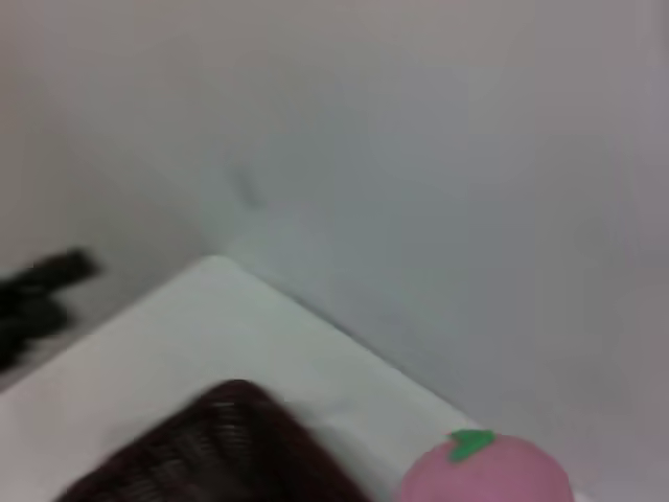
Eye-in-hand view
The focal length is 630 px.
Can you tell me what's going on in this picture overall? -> A white tabletop sits against a plain, pale wall, with a dark brown woven-looking basket partly in view at the bottom. To its right is a rounded pink object with a small green leaf on top, like a toy peach. A blurry black object pokes in from the left edge.
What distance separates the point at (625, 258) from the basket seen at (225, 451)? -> 0.304 m.
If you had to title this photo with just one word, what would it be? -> Peach
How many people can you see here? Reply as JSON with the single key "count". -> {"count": 0}
